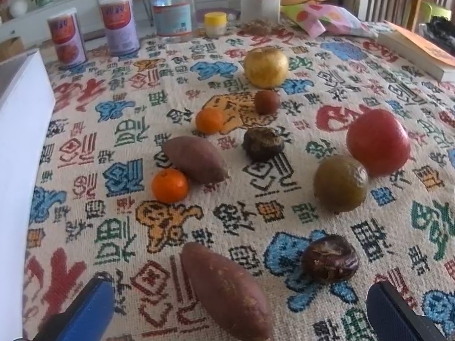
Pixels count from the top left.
Prompt: To bring the camera into contact with one of the yellow fruit seen at (x=267, y=67) or the green-brown fruit seen at (x=340, y=184), which needs less travel?
Response: the green-brown fruit

Prompt: If you reflected this image in a mirror held along its side edge, would the reflection show the brown sweet potato seen at (x=225, y=298) to the left or right of the dark passion fruit seen at (x=328, y=258)?
Response: right

Prompt: Coming at the yellow fruit seen at (x=267, y=67) from the same side as the red apple seen at (x=377, y=140): is that the right or left in the camera image?
Response: right

Prompt: Suppose the green-brown fruit seen at (x=340, y=184) is dragged straight away from the yellow fruit seen at (x=267, y=67). Which way does it move in the camera's view, right or left?
Response: right

Prompt: If the brown sweet potato seen at (x=225, y=298) and the green-brown fruit seen at (x=340, y=184) were packed into a tray keeping their left-to-right order from the photo, which end would the brown sweet potato seen at (x=225, y=298) go in, left or right?
Response: left

